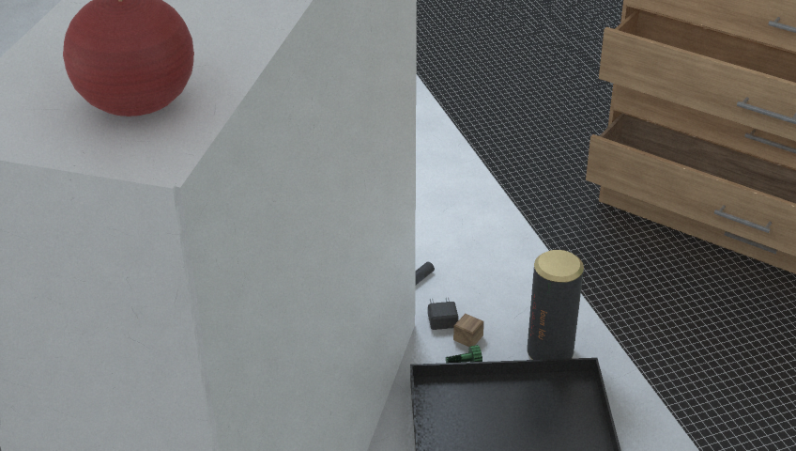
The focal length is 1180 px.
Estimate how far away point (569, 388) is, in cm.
129.9
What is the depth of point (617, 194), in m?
3.05
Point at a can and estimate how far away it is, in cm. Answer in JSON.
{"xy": [555, 305], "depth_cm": 126.8}
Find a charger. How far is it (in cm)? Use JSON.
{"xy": [442, 314], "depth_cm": 137.0}
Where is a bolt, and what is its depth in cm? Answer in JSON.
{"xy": [466, 357], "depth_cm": 132.1}
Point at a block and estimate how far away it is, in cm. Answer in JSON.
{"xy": [468, 330], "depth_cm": 134.2}
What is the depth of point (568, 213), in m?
3.08
